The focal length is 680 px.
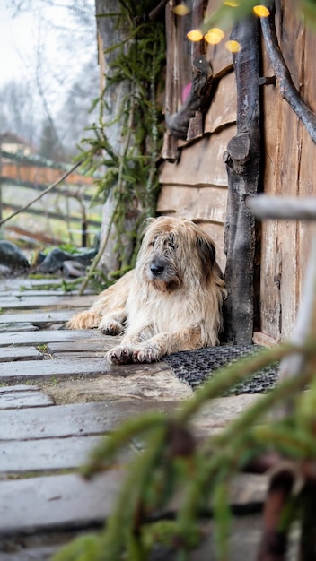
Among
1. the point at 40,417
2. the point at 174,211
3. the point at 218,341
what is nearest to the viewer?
the point at 40,417

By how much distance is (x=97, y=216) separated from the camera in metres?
17.4

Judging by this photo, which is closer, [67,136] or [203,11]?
[203,11]

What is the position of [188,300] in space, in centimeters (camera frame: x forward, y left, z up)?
(449, -20, -13)

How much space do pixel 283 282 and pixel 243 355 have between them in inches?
19.1

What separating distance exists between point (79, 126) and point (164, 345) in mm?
12622

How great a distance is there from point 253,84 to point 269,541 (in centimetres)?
346

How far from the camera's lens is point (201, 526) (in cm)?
172

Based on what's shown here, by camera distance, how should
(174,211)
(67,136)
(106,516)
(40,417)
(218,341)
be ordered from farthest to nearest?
(67,136) → (174,211) → (218,341) → (40,417) → (106,516)

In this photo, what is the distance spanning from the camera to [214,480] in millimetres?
1183

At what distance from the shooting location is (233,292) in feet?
14.7

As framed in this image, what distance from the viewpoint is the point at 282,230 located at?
397cm

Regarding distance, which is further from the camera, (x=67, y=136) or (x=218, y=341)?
(x=67, y=136)

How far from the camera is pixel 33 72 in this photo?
502 inches

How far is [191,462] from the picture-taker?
3.79 feet

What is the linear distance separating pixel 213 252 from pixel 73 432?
233cm

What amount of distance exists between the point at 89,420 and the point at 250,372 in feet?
5.30

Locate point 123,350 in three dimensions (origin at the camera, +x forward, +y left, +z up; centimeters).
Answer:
(397, 20, -41)

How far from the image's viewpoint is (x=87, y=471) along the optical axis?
3.80 feet

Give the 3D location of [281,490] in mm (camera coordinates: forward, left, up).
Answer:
(1216, -220, -374)

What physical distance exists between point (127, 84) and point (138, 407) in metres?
5.08

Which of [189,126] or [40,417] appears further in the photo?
[189,126]

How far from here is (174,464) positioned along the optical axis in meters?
1.16
